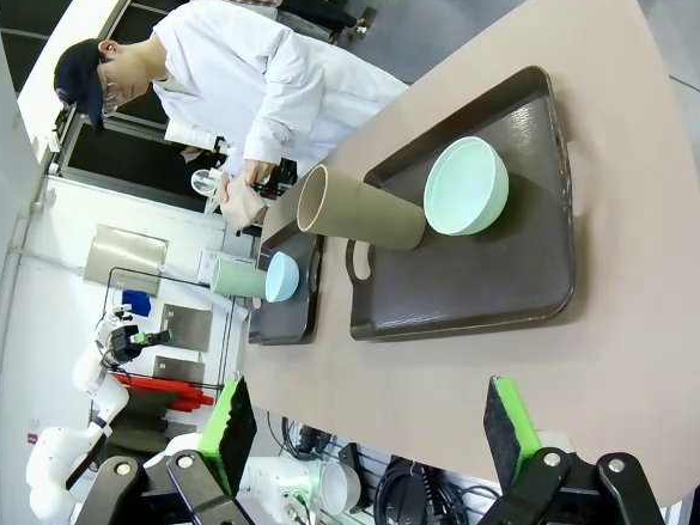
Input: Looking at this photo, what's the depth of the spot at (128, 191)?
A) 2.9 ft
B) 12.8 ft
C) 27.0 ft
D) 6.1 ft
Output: B) 12.8 ft
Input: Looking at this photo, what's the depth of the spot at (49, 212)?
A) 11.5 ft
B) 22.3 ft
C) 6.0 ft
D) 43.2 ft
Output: A) 11.5 ft
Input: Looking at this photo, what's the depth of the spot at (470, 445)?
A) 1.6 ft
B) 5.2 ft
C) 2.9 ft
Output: A) 1.6 ft
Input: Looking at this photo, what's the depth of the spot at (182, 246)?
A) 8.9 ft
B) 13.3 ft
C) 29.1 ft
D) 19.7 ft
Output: B) 13.3 ft
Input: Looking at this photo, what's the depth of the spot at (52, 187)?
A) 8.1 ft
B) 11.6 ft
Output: B) 11.6 ft
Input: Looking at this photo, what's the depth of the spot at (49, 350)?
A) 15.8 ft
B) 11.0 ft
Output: B) 11.0 ft
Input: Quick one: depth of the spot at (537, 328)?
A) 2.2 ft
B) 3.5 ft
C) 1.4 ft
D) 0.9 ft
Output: C) 1.4 ft
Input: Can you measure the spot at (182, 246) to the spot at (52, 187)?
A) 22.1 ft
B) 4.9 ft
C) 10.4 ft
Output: B) 4.9 ft
